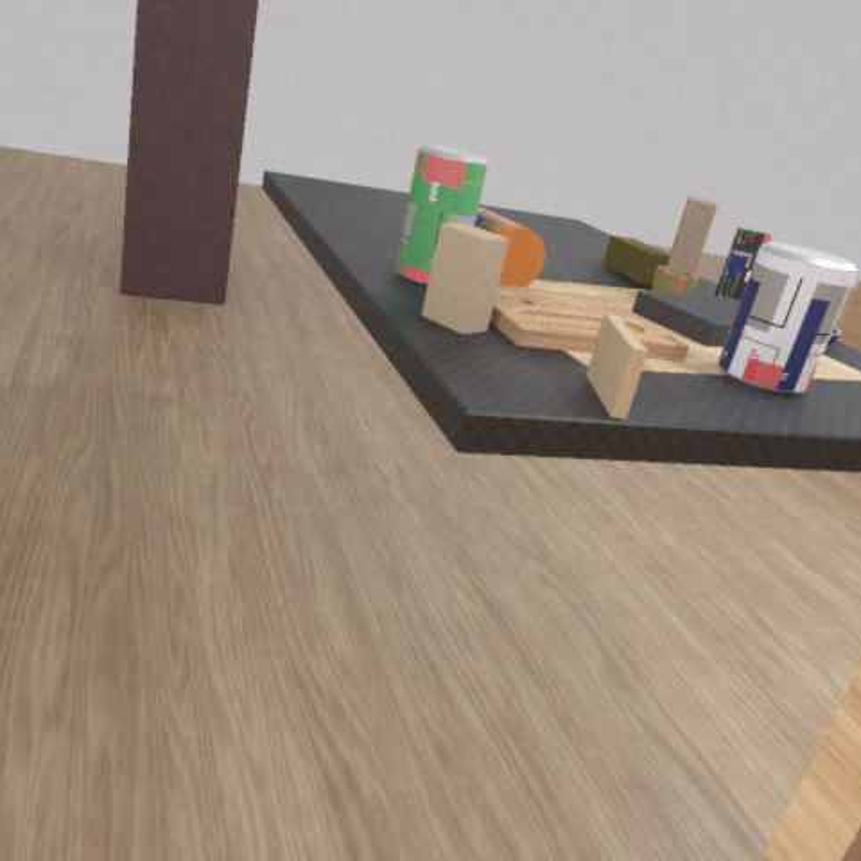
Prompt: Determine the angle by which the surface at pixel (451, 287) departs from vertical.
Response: approximately 0°

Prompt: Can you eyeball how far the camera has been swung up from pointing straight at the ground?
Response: approximately 67°

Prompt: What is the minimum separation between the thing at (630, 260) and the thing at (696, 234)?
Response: approximately 2 centimetres

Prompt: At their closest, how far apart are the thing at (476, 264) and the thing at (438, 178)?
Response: approximately 8 centimetres

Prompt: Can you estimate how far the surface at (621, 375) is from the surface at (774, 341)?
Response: approximately 20 centimetres

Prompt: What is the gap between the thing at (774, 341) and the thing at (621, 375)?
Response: approximately 14 centimetres

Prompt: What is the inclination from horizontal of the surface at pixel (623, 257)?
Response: approximately 90°

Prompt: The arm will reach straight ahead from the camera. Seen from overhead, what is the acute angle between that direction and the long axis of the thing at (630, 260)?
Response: approximately 23°

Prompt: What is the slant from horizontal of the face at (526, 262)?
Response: approximately 90°

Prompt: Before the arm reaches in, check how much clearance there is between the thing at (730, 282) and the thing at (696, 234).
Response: approximately 4 centimetres

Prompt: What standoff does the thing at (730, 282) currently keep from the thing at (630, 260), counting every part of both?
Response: approximately 6 centimetres

